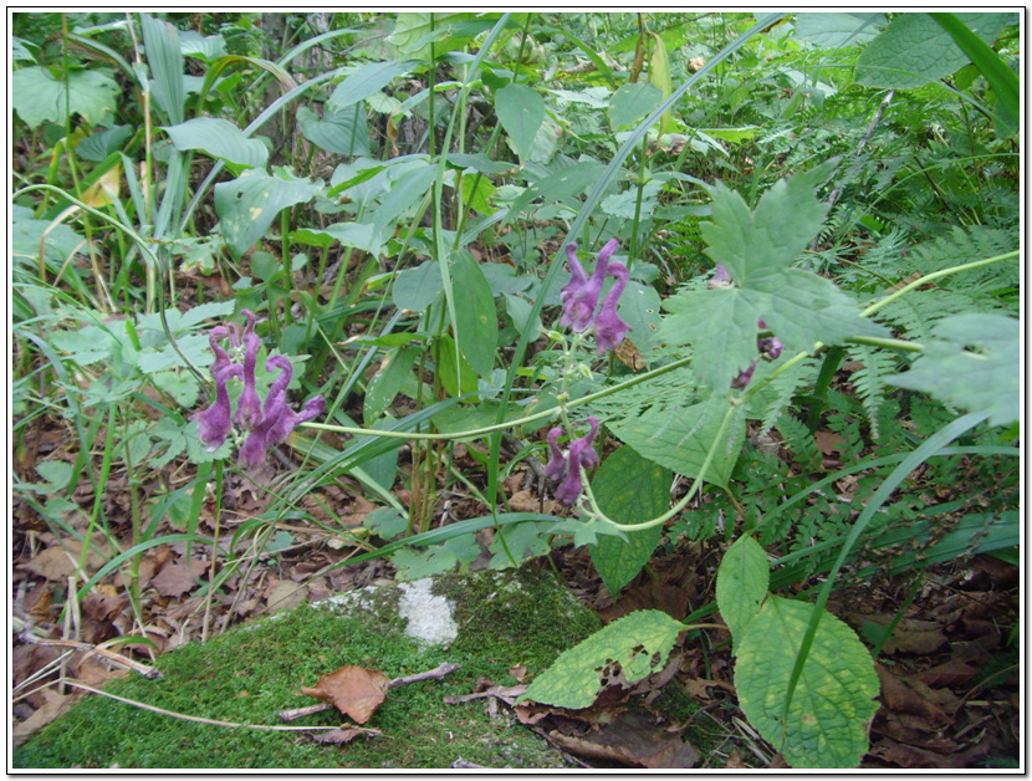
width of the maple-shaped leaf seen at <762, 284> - 8.8 centimeters
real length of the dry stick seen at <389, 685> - 9.1 centimeters
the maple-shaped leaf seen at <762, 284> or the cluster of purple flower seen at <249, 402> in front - the maple-shaped leaf
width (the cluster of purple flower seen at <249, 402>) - 5.7 centimeters
